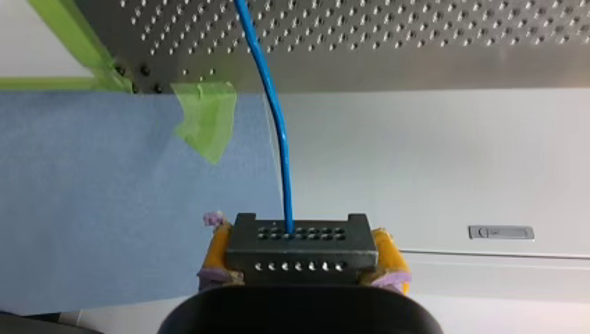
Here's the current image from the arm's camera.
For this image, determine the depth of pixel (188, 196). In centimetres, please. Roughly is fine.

Approximately 72 cm.

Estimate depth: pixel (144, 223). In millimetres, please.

It's about 748 mm away.

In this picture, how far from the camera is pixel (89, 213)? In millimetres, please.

Around 726 mm.

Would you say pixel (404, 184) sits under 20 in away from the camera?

No.

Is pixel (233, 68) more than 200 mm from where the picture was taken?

Yes.

